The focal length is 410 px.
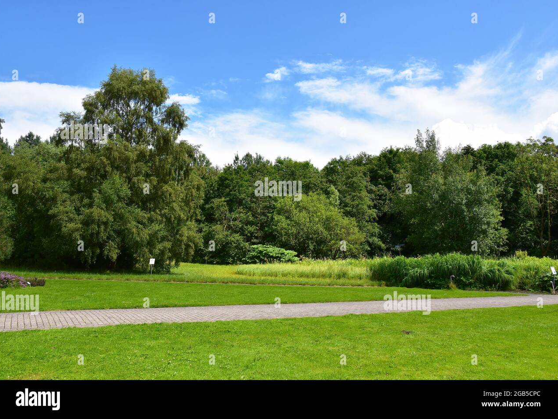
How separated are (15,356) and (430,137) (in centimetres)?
4634

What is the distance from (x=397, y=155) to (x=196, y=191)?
39.1 metres

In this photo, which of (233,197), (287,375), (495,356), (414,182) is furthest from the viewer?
(233,197)

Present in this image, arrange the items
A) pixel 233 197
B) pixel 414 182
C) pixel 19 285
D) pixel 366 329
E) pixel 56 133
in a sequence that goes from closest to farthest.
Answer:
pixel 366 329, pixel 19 285, pixel 56 133, pixel 414 182, pixel 233 197

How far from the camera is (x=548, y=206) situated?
4391cm

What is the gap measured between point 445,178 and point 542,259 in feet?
62.2

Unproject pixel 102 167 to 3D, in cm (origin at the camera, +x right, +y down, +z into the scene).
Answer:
(-1284, -309, 2975)

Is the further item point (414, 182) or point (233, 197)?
point (233, 197)

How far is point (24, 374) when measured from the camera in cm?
606

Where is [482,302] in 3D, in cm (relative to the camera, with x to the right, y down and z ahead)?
(784, 359, 1577)

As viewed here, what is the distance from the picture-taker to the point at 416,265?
23267mm

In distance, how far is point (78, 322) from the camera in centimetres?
1011

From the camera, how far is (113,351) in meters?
7.32

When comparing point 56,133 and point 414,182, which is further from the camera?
point 414,182

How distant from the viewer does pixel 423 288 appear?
21626mm

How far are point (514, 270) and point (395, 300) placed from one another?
9756 mm

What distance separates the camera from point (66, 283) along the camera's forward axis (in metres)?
19.5

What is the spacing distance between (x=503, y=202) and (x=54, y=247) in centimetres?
4672

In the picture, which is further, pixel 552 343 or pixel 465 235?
pixel 465 235

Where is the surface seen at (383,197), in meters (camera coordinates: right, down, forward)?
(15.05, -1.76, 58.69)

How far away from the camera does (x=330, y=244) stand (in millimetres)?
44356

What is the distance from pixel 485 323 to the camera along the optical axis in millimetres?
10871
